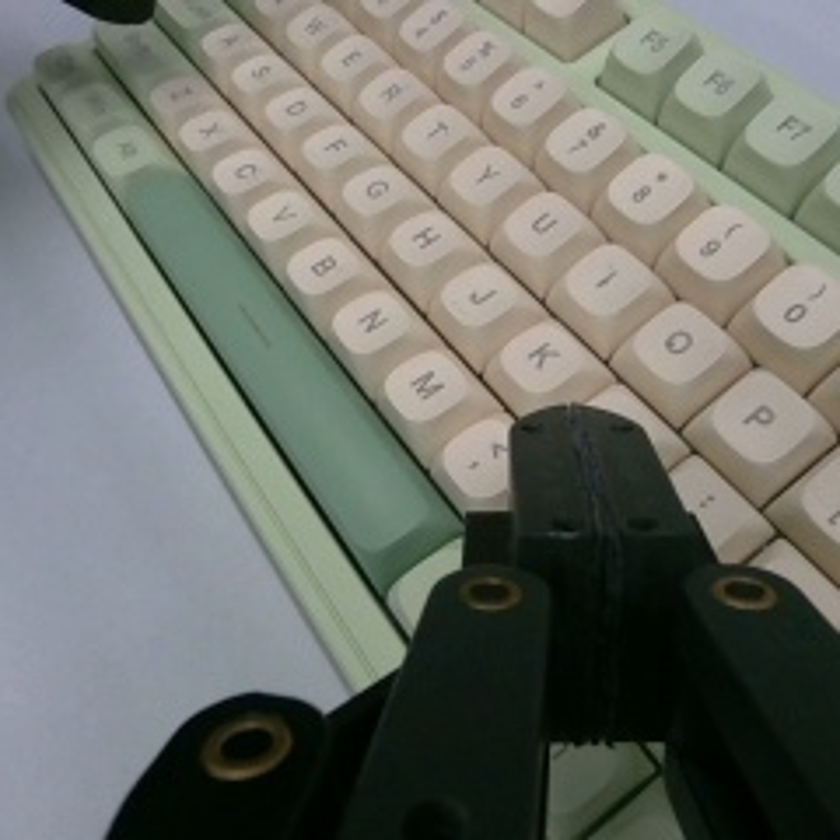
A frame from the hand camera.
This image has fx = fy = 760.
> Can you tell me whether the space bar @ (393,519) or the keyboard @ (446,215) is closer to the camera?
In this photo, of the space bar @ (393,519) and the keyboard @ (446,215), the one closer to the camera is the space bar.
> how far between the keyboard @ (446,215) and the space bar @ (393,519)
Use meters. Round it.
Taking depth into account, the keyboard @ (446,215) and the space bar @ (393,519) are 0.07 meters apart.
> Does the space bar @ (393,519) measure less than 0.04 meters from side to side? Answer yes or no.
yes
